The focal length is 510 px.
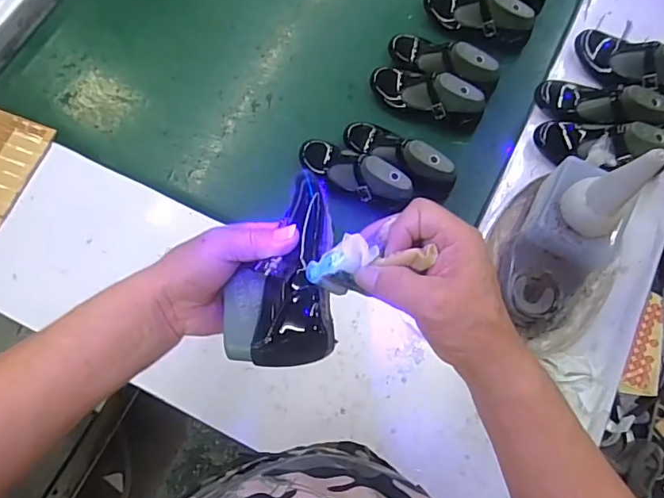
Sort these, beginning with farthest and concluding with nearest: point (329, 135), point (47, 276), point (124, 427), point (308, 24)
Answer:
point (124, 427), point (308, 24), point (329, 135), point (47, 276)

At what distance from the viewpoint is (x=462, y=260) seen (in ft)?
1.059

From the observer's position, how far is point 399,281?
1.059 feet

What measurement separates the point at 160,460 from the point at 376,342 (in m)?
1.114

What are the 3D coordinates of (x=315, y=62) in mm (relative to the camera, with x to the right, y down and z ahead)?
(-28, -332, 899)

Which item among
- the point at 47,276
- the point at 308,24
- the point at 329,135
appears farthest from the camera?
the point at 308,24

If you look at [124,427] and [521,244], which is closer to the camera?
[521,244]

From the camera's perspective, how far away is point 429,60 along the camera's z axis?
837 millimetres

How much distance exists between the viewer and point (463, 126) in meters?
0.846

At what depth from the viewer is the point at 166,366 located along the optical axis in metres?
0.679

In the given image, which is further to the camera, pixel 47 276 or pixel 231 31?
pixel 231 31

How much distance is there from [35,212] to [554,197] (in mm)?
733

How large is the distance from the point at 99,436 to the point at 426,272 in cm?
125.9

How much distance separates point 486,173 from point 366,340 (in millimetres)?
339

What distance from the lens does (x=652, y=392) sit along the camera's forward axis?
748 mm

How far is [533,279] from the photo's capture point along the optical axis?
0.692 metres

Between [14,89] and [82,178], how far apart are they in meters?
0.270

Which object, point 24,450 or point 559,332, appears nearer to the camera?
point 24,450

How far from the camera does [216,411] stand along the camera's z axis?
670 millimetres

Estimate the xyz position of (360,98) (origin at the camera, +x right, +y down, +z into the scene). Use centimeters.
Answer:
(5.0, -25.9, 86.7)

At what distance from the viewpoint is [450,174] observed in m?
0.746

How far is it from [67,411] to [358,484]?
203 mm

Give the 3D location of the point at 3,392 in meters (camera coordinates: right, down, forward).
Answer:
(-0.204, 0.090, 0.330)
